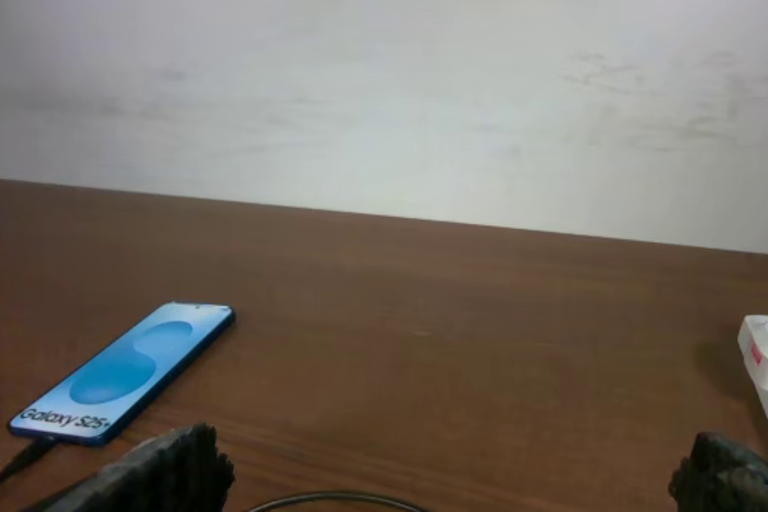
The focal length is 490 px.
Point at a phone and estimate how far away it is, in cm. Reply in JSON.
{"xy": [82, 414], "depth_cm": 33.3}
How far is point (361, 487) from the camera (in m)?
0.293
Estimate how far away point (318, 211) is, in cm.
69.0
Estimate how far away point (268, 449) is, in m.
0.318
